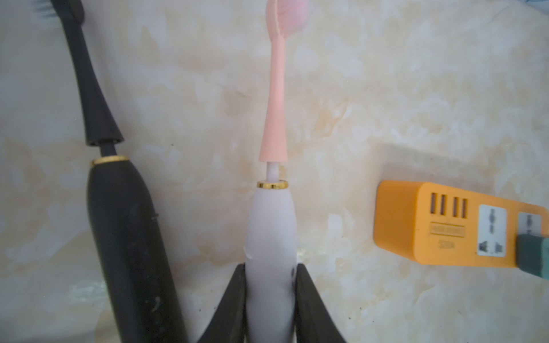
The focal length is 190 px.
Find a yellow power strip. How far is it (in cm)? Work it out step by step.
Location: (443, 225)
Edges: (452, 265), (467, 190)
Span in the image = √((467 - 452)² + (265 - 190)²) = 76 px
Actual span ≈ 4.9 cm
Distance from the camera = focal length · actual span / span in the image = 190 · 4.9 / 76 = 12.3 cm
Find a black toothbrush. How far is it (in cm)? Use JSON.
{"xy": [123, 215], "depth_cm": 8.1}
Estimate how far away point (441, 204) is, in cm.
13.0
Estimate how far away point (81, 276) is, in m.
0.092
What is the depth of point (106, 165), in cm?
8.2
